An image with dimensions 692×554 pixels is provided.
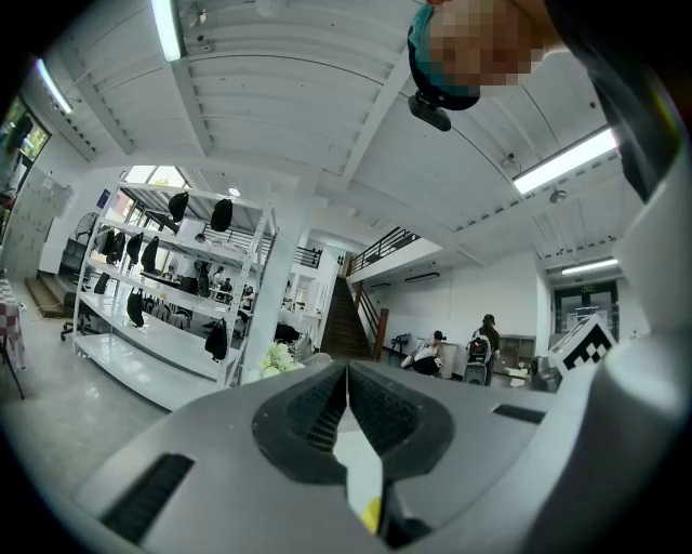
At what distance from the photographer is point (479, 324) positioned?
2723 mm

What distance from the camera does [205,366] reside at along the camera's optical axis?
0.92 meters

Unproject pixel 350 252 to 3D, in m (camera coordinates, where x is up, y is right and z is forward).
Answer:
(1.033, 0.235, 6.044)

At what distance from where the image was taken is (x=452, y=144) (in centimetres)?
114.6

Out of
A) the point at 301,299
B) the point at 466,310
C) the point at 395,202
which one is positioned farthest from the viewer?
the point at 301,299

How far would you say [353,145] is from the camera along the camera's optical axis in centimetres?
148.6

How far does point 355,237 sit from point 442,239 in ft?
10.73

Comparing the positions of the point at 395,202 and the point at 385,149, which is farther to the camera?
the point at 395,202

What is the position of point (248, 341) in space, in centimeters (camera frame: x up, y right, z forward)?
(-58.3, -91.6, 136.7)

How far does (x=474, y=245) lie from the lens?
8.374 ft

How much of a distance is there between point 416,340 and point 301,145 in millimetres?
4644

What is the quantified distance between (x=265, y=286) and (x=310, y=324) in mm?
2306

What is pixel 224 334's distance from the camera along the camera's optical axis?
90.3 cm

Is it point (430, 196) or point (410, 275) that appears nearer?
point (430, 196)

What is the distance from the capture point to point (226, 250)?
1022 mm

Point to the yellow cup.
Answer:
(372, 514)

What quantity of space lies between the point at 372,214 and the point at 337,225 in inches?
129.22

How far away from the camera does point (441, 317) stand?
3590mm
